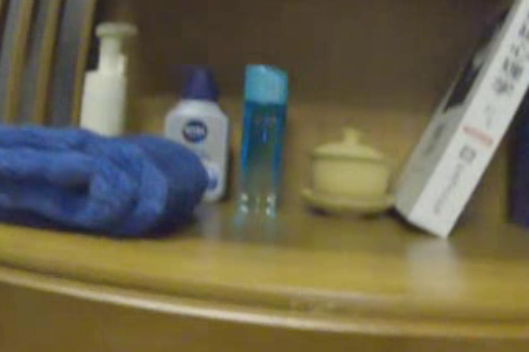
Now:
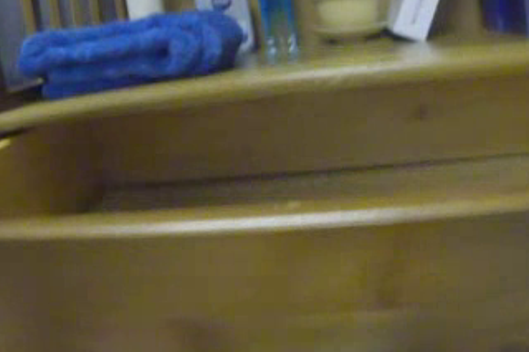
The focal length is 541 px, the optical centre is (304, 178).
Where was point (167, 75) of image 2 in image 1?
[79, 225]
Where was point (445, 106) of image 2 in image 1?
hidden
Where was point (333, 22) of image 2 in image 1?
[327, 189]
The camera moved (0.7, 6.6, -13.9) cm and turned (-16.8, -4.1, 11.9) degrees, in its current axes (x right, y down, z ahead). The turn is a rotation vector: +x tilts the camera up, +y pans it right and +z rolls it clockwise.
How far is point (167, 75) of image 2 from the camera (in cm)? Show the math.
Match in image 1: (79, 225)
Lens distortion: too large to triangulate
Depth ≈ 42.0 cm
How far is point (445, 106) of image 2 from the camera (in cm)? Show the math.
Match in image 1: hidden, so can't triangulate
Depth ≈ 46.8 cm
